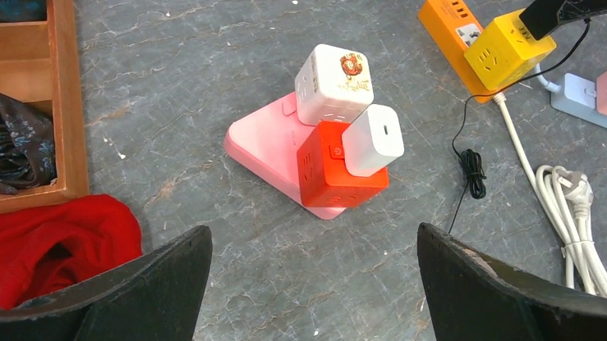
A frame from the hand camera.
(1) If I exchange the positions of the red socket block at column 333, row 188 and the yellow cube at column 504, row 54, which way does the red socket block at column 333, row 188 travel in this photo, left or right?
Solution: Right.
(2) For an arm entering from the left edge of the camera's view, which of the red socket block at column 333, row 188 or the yellow cube at column 504, row 54 is first in line?
Solution: The red socket block.
(3) Taking the top-left corner as the origin, which would have the maximum y pixel coordinate, the yellow cube at column 504, row 54 or the red socket block at column 333, row 188?
Solution: The red socket block.
